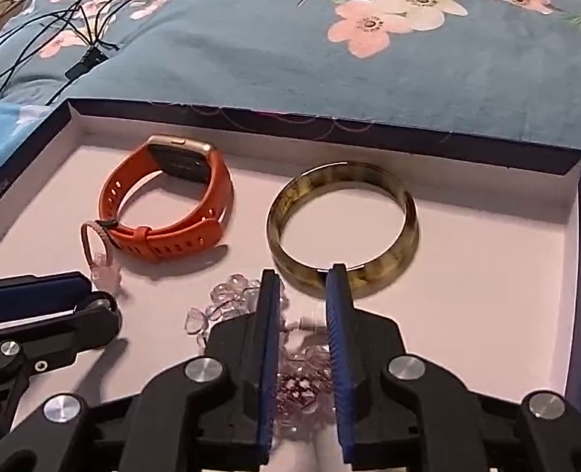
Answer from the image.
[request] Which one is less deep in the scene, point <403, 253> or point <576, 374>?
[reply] point <576, 374>
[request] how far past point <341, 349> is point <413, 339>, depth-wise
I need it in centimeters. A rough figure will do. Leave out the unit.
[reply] 7
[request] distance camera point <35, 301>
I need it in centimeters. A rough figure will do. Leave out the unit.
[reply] 17
